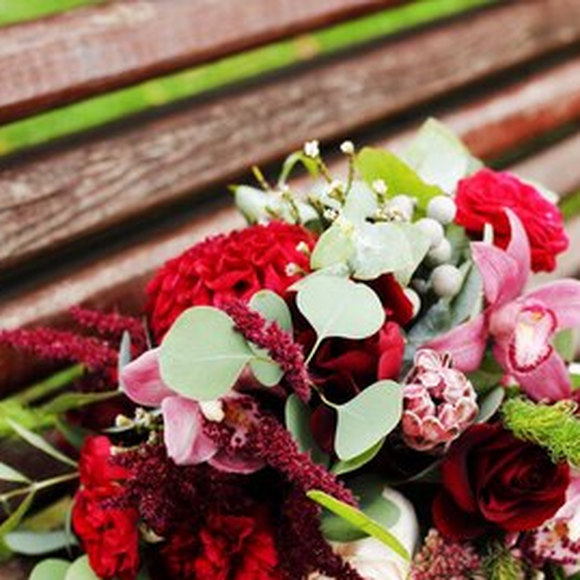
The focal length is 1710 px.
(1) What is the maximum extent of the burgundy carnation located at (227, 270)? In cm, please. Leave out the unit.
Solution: 7.5
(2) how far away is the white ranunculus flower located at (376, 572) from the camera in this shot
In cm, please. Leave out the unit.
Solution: 68.1
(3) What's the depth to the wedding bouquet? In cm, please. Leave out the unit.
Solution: 67.7
